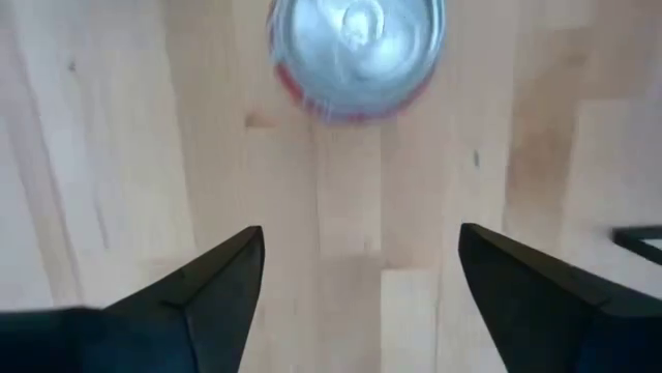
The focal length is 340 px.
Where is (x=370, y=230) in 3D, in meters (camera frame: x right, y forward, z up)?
(0.028, 0.248, -0.032)

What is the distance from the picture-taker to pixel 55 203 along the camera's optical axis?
9.64 inches

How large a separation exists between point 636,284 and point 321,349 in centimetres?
25.2

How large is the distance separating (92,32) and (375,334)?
0.969 feet

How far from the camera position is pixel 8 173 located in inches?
9.44

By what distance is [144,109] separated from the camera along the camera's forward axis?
22.8 cm

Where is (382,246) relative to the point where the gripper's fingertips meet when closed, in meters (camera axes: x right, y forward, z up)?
(0.027, 0.142, -0.025)

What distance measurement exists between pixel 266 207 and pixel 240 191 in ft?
0.072

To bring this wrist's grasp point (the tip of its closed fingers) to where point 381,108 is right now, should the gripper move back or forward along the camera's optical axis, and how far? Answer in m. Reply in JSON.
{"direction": "forward", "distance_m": 0.118}

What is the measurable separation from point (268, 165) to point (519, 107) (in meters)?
0.177

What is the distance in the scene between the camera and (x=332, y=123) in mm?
230

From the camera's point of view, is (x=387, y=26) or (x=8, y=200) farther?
(x=8, y=200)

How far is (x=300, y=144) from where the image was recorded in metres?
0.234

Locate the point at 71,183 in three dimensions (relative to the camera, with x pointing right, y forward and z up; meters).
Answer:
(-0.189, 0.241, 0.003)

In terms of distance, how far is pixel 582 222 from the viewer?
0.808 ft

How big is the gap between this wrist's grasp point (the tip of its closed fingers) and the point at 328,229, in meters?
0.140

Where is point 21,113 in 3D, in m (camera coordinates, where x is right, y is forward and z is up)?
(-0.215, 0.229, 0.051)

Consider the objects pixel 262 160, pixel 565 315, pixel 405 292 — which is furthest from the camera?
pixel 405 292

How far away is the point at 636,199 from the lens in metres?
0.242

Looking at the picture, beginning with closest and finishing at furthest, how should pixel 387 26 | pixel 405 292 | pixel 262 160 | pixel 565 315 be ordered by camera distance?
pixel 565 315 < pixel 387 26 < pixel 262 160 < pixel 405 292

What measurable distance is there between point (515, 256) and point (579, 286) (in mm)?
16

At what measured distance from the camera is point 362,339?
0.271m

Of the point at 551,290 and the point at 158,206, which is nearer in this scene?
the point at 551,290

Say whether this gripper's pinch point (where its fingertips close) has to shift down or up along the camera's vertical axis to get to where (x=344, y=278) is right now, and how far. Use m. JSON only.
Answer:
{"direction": "down", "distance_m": 0.051}

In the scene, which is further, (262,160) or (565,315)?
(262,160)

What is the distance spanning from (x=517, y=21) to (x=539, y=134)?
0.249 feet

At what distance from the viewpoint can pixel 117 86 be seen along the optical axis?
0.737 ft
